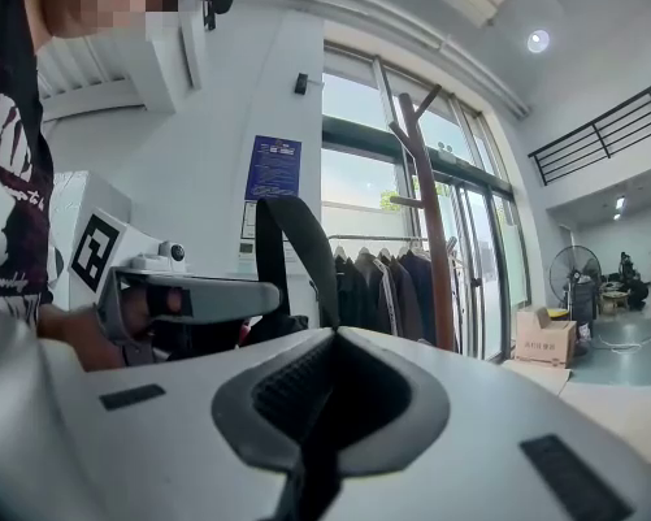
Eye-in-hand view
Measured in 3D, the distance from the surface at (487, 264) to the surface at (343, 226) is 1.96 m.
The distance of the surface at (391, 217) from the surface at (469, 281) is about 1.16 m.
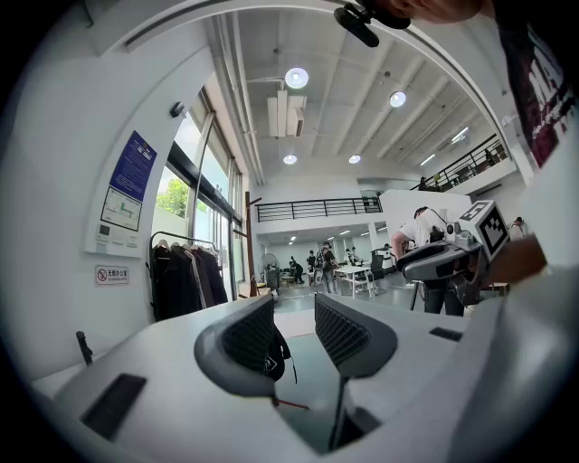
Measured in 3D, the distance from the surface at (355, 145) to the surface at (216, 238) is 6.60 m.
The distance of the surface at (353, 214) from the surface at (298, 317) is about 4.90 m.
